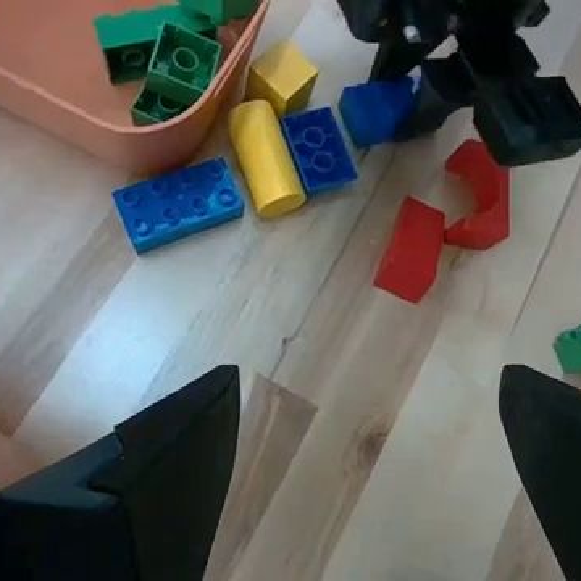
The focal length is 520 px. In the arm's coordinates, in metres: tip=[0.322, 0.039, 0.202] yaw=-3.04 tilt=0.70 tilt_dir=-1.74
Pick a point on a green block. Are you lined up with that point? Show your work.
Green block: pixel (186, 54)
Going straight down, the gripper lands at: (267, 438)
Error right in the picture ~ -0.057 m
Error up in the picture ~ 0.192 m
Picture right, in the arm's axes = (cos(yaw), sin(yaw)) = (cos(-3.04), sin(-3.04)) = (-0.995, -0.101)
Picture up, in the arm's axes = (-sin(yaw), cos(yaw)) = (0.101, -0.995)
Move = error right * picture right + error up * picture up = -0.057 * (-0.995, -0.101) + 0.192 * (0.101, -0.995) = (0.076, -0.185) m
Goal = tip + move = (0.322, 0.039) + (0.076, -0.185) = (0.398, -0.146) m
Distance to move = sqrt(0.076**2 + (-0.185)**2) = 0.200 m
Lined up (within 0.02 m)? 0.200 >= 0.02, so no
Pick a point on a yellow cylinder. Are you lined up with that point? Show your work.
Yellow cylinder: pixel (259, 142)
Going straight down, the gripper lands at: (267, 438)
Error right in the picture ~ -0.015 m
Error up in the picture ~ 0.157 m
Picture right, in the arm's axes = (cos(yaw), sin(yaw)) = (cos(-3.04), sin(-3.04)) = (-0.995, -0.101)
Picture up, in the arm's axes = (-sin(yaw), cos(yaw)) = (0.101, -0.995)
Move = error right * picture right + error up * picture up = -0.015 * (-0.995, -0.101) + 0.157 * (0.101, -0.995) = (0.031, -0.155) m
Goal = tip + move = (0.322, 0.039) + (0.031, -0.155) = (0.353, -0.116) m
Distance to move = sqrt(0.031**2 + (-0.155)**2) = 0.158 m
Lined up (within 0.02 m)? 0.158 >= 0.02, so no
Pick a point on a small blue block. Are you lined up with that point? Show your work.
Small blue block: pixel (183, 202)
Going straight down, the gripper lands at: (267, 438)
Error right in the picture ~ -0.053 m
Error up in the picture ~ 0.122 m
Picture right, in the arm's axes = (cos(yaw), sin(yaw)) = (cos(-3.04), sin(-3.04)) = (-0.995, -0.101)
Picture up, in the arm's axes = (-sin(yaw), cos(yaw)) = (0.101, -0.995)
Move = error right * picture right + error up * picture up = -0.053 * (-0.995, -0.101) + 0.122 * (0.101, -0.995) = (0.065, -0.116) m
Goal = tip + move = (0.322, 0.039) + (0.065, -0.116) = (0.387, -0.077) m
Distance to move = sqrt(0.065**2 + (-0.116)**2) = 0.133 m
Lined up (within 0.02 m)? 0.133 >= 0.02, so no
